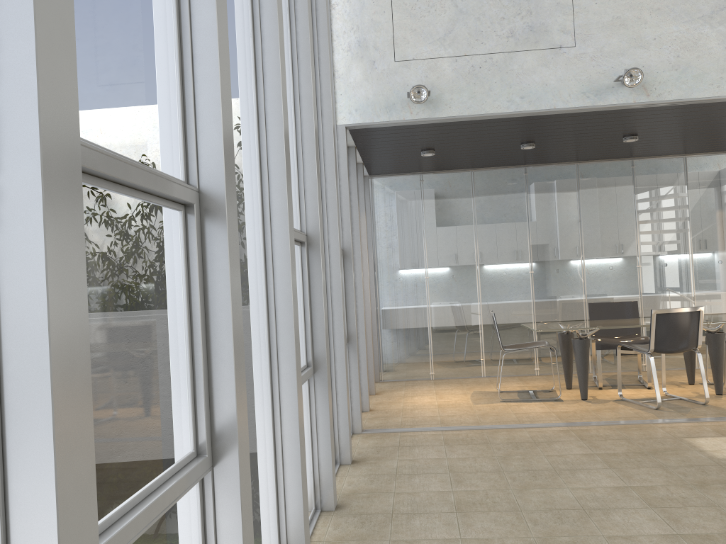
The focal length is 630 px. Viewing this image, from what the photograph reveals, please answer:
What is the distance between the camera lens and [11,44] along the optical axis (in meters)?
0.93

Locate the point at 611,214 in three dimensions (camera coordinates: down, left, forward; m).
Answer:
(-0.72, -3.15, 7.98)

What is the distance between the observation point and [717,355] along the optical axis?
6.21m

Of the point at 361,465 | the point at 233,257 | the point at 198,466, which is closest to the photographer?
the point at 198,466

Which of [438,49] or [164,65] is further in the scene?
[438,49]

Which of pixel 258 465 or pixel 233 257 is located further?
pixel 258 465

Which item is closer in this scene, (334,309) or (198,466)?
(198,466)

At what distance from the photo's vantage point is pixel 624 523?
324 centimetres

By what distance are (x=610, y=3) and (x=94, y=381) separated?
544cm

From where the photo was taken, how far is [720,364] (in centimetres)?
621

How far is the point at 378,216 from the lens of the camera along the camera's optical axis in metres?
8.25

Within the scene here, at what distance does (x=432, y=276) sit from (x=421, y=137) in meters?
2.46

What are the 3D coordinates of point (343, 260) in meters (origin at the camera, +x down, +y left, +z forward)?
(-0.10, 0.17, 5.48)

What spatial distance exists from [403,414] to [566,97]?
3.28 meters

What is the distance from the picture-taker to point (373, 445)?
16.5ft

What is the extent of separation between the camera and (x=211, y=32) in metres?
1.85

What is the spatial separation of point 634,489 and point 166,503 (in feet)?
10.3

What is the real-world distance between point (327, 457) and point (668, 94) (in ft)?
13.5

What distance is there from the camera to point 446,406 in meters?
6.43

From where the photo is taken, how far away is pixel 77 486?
3.19ft

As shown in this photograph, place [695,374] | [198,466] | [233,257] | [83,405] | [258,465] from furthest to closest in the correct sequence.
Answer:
[695,374]
[258,465]
[233,257]
[198,466]
[83,405]

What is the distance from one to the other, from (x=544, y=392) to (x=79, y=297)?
6473mm

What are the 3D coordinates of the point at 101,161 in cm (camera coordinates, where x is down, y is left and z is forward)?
(-22, 53, 127)
